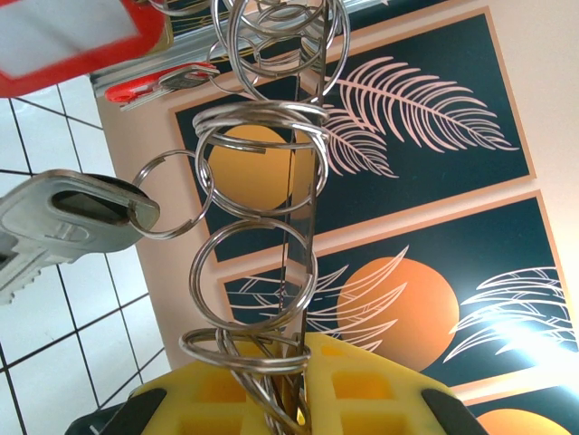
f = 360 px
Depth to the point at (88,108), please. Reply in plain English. 600 millimetres.
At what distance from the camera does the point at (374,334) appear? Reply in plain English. 681 millimetres.
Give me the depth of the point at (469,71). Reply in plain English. 657 millimetres from the camera.
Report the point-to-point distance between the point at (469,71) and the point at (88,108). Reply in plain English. My estimate is 681 millimetres.
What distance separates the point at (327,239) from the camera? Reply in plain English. Somewhere near 688 millimetres.
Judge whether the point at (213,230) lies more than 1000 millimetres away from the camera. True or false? false
